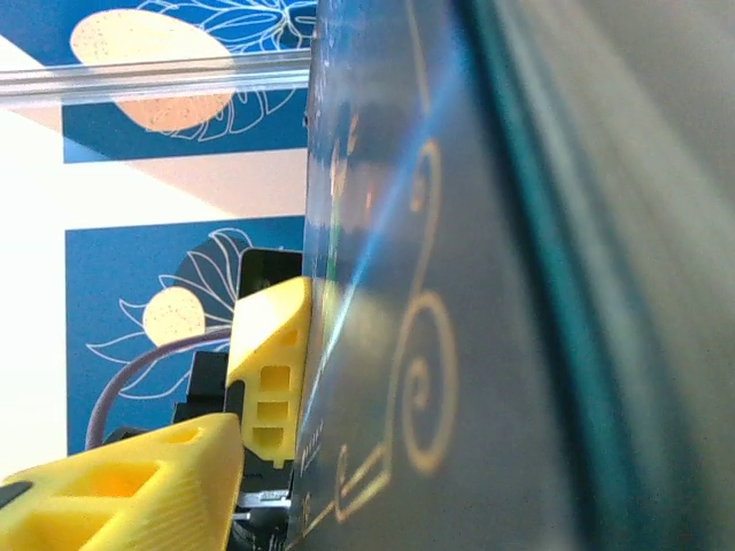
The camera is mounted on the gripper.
* **proximity winner pixel <308, 294> vs pixel <39, 126>:** pixel <308, 294>
* **depth to pixel <248, 101>:** 28 inches
* **measured distance pixel <248, 101> to pixel <134, 250>:** 12 inches
